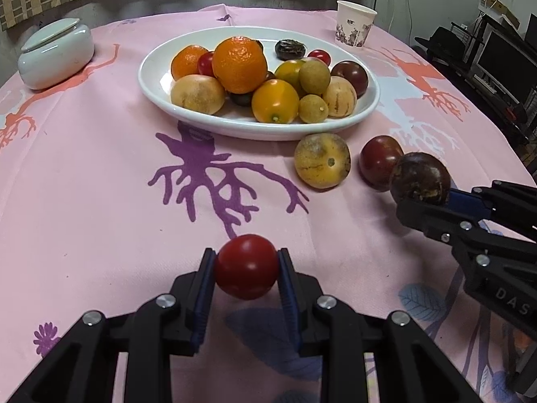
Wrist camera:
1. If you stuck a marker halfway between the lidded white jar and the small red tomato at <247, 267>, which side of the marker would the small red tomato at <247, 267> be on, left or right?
right
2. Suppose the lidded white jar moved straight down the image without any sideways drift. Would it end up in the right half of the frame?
no
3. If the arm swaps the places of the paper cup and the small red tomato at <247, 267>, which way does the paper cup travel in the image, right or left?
left
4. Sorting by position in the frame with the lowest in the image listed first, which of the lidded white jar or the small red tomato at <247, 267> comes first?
the small red tomato
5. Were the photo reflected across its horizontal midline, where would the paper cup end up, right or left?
right
